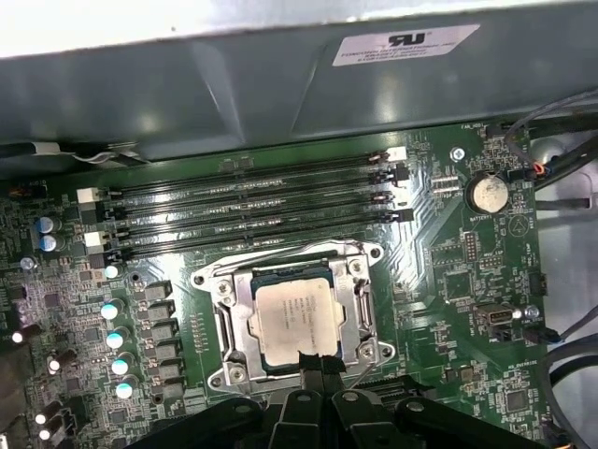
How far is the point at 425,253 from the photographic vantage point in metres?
0.21

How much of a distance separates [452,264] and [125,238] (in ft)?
0.58

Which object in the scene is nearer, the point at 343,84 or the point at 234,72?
the point at 234,72

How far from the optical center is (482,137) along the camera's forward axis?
20.5 centimetres

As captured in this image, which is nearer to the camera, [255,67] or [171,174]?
[255,67]

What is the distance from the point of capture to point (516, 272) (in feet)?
0.70

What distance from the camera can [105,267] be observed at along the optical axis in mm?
184

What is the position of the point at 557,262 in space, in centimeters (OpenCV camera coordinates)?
(16.3, 2.0, 23.0)

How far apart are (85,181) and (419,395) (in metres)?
0.21

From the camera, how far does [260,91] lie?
0.10 metres

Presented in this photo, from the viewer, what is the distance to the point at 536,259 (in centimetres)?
21.3

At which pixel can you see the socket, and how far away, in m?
[291,317], 0.194 m

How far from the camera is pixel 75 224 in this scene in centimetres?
18.8

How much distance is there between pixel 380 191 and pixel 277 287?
0.244ft

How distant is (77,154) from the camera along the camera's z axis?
0.16m

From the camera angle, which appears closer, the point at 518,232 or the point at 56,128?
the point at 56,128

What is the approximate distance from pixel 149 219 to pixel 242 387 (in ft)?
0.34

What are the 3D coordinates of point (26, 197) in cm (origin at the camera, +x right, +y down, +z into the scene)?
(-13.7, -1.6, 18.6)
